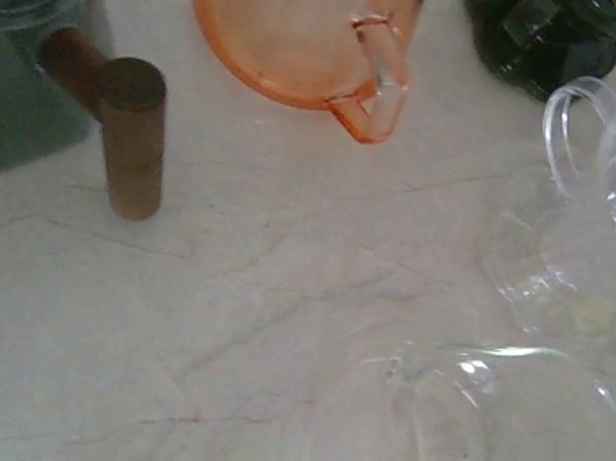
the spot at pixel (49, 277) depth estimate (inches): 10.3
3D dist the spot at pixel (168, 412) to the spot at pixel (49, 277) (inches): 2.8
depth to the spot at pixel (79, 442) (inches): 9.7
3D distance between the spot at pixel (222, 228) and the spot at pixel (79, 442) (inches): 4.0
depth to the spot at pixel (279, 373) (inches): 10.7
